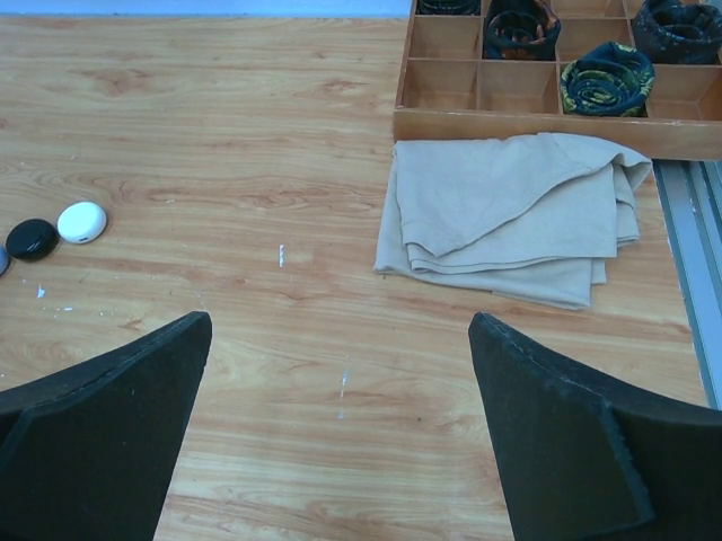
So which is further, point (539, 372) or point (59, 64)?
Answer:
point (59, 64)
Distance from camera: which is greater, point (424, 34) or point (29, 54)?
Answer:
point (29, 54)
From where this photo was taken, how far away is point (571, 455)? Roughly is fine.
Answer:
around 8 cm
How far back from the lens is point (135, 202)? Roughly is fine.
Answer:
around 50 cm
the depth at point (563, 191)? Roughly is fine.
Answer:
around 39 cm
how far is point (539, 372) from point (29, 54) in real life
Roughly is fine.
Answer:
around 86 cm
